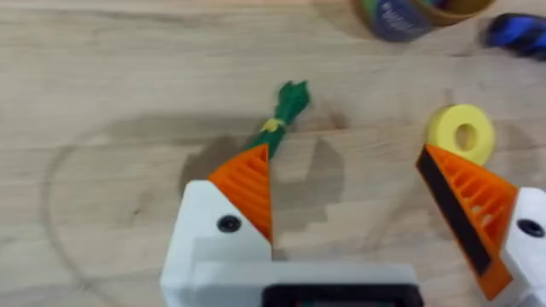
Question: Is point (533,142) more in the foreground than point (148,171)? Write 1 for yes and 0 for no.
Answer: 0

Question: Give me the depth of point (36,90).
Answer: ~315 mm

Question: What is the depth value of point (378,73)?
Answer: ~409 mm

Question: What's the depth to point (275,186)?
Answer: ~363 mm

